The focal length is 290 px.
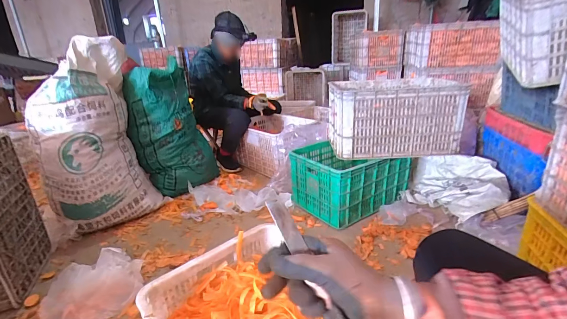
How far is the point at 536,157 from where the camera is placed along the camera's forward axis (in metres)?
1.081

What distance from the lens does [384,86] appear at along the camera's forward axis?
136.6cm

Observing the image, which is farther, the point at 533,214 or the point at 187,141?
the point at 187,141

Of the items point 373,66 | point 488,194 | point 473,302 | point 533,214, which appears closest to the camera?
point 473,302

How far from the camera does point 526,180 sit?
115.2 centimetres

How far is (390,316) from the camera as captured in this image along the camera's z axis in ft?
0.960

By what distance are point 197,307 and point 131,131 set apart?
3.414 ft

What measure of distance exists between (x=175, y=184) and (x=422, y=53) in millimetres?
1675

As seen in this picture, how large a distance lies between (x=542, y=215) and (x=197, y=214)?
1214 mm

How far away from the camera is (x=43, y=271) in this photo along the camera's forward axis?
104.0cm

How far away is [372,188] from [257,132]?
2.472ft

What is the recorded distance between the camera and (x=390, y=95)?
1119 millimetres

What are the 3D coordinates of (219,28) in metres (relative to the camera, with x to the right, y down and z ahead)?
(-0.407, -0.834, 1.882)

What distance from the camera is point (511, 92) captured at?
1.353 meters

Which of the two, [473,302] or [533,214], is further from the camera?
[533,214]

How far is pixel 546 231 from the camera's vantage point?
74.0 cm

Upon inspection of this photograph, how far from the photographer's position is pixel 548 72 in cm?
92.1

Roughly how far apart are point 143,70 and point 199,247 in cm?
81.0

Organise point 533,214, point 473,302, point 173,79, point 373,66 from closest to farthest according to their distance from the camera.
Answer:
1. point 473,302
2. point 533,214
3. point 173,79
4. point 373,66

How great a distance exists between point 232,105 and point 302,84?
1.108 m

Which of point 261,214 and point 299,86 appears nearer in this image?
point 261,214

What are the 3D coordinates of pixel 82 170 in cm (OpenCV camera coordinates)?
(-79.5, 4.3, 116.5)

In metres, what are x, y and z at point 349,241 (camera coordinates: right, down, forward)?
(0.259, 0.325, 1.163)
